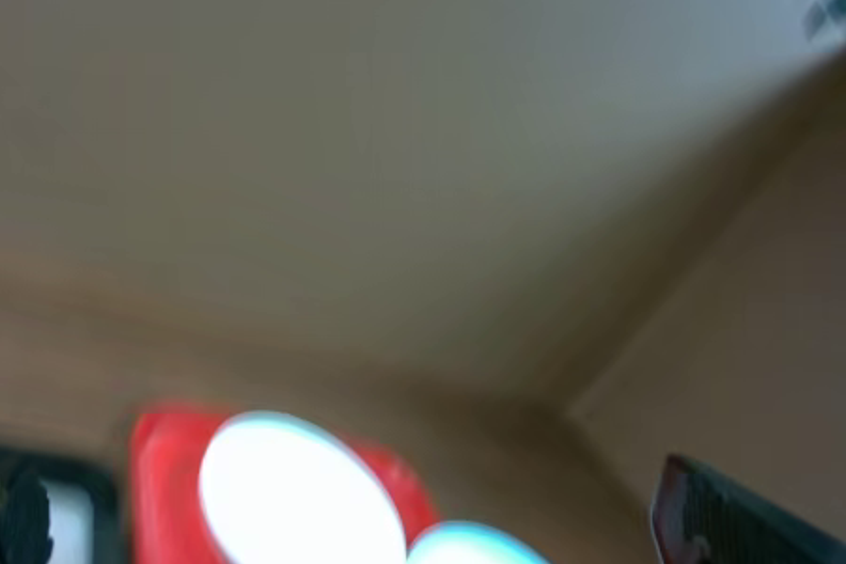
Vertical direction from the tool axis to the white plate seen at <297, 514> in wrist view = down
the red tray seen at <166, 480> horizontal offset from tool tip = 13.8 cm left
gripper approach offset of the white plate seen at <297, 514> = 28.9 cm
the white plate seen at <297, 514> sideways distance from gripper = 4.4 cm left
sensor-to-red tray seen at <166, 480> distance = 45.3 cm
